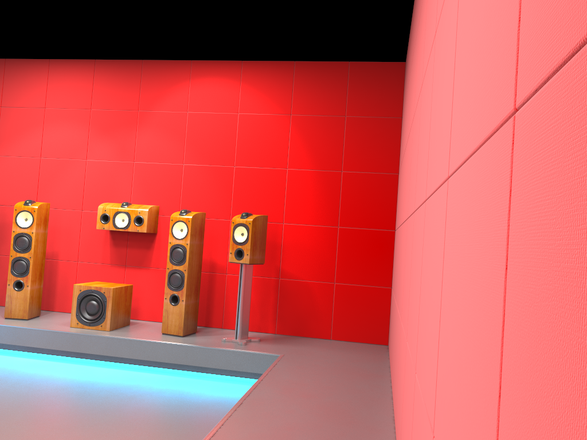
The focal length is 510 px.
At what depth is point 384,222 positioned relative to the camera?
446 cm

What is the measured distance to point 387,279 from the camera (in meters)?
4.43

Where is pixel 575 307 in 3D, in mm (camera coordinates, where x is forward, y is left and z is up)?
(320, -178, -55)

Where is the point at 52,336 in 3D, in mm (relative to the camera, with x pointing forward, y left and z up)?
(4079, 1934, -931)

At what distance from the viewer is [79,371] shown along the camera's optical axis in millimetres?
3858

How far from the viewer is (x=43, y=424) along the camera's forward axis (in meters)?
2.79

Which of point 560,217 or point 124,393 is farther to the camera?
point 124,393

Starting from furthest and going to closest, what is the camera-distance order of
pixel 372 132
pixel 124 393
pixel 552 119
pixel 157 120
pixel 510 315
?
pixel 157 120, pixel 372 132, pixel 124 393, pixel 510 315, pixel 552 119

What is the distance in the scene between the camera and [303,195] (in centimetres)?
460

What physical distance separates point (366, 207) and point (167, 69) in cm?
232

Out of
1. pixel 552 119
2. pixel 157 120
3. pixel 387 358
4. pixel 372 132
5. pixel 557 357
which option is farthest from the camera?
pixel 157 120

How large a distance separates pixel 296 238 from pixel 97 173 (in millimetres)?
2069

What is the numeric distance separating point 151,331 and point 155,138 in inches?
71.5

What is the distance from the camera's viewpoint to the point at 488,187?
1.99 feet

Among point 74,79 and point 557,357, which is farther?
point 74,79

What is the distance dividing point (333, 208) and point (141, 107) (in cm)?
210

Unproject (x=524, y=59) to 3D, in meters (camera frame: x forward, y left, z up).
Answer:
(0.48, -0.22, 0.15)

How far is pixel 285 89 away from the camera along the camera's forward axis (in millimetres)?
4675

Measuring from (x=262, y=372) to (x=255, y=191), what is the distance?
166 cm

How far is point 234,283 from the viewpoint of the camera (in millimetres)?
4662

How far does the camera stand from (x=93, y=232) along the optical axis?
4.92 meters

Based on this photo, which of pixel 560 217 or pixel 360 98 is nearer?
pixel 560 217

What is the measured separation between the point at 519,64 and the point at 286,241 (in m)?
4.13
